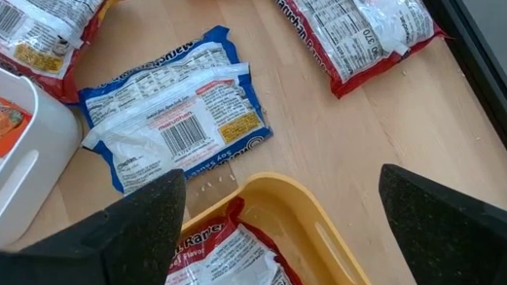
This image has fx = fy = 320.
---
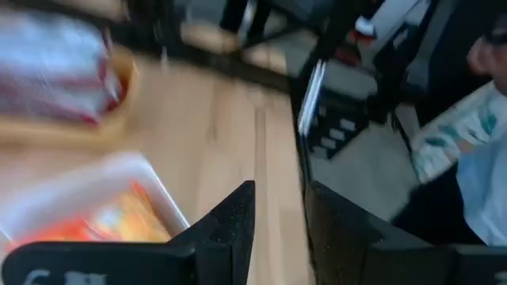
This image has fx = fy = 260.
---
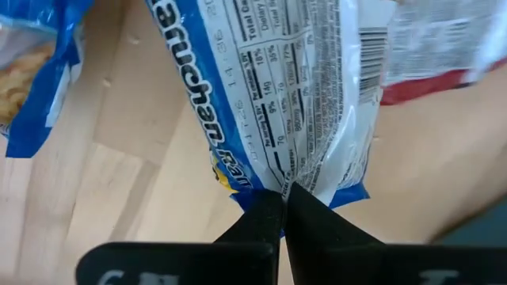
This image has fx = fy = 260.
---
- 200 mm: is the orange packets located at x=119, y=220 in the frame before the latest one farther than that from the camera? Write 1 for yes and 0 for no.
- 1
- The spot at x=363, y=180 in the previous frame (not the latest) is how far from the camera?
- 1772 mm
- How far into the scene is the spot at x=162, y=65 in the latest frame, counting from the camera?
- 160 mm
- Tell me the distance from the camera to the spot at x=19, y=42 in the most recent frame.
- 108 mm
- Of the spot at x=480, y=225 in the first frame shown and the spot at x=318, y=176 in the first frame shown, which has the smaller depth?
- the spot at x=480, y=225 in the first frame shown
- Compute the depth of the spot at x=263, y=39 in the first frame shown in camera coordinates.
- 299 mm
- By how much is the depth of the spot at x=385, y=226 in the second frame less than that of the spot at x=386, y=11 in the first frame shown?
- 199 mm
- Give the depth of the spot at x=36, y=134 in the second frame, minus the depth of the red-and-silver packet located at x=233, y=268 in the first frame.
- 120 mm
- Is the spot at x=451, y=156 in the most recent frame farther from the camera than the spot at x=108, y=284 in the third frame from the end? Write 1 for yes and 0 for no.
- 1
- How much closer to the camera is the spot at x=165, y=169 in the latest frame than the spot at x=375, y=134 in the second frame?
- 1991 mm
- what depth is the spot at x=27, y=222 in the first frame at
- 251 mm
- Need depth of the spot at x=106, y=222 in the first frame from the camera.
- 71 mm
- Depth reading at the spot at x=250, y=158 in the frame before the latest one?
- 471 mm
